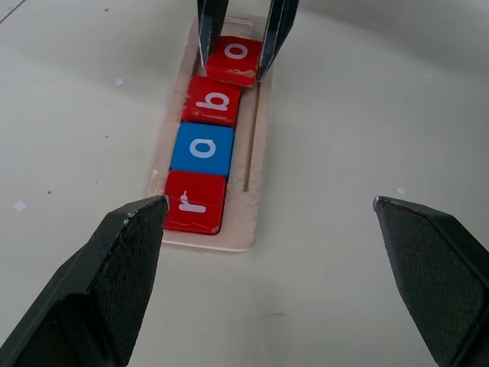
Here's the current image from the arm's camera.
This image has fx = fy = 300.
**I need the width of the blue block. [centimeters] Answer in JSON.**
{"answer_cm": 3.1}

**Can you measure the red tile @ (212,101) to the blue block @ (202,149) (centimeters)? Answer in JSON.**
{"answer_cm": 3.2}

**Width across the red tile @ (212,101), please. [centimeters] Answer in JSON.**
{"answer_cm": 3.0}

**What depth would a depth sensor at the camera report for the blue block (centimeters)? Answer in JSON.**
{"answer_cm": 16.3}

